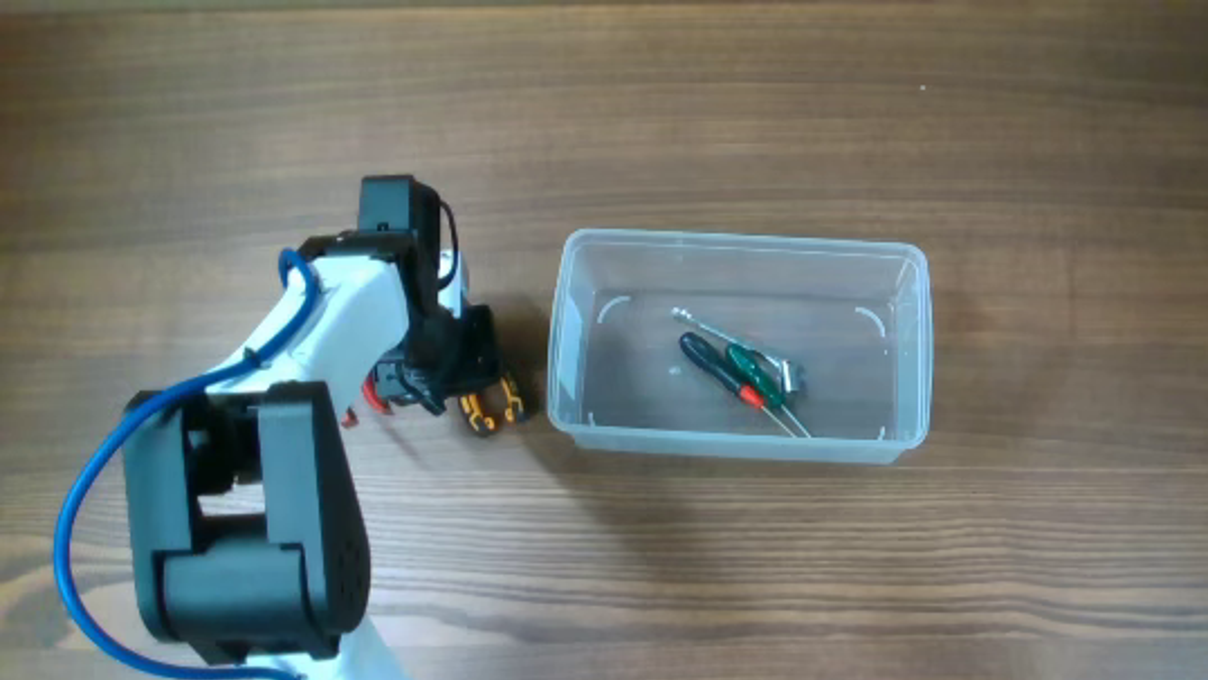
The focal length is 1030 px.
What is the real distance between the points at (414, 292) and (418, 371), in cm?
13.2
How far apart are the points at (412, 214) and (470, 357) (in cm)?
13.4
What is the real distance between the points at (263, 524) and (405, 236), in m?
0.253
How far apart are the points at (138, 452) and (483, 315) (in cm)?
39.5
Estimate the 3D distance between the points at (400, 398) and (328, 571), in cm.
38.0
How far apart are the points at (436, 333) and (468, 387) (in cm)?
9.1
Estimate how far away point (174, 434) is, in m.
0.474
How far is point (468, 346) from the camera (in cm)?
84.3
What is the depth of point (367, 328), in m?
0.610
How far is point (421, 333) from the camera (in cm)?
75.0
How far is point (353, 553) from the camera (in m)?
0.510
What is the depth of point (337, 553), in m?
0.489
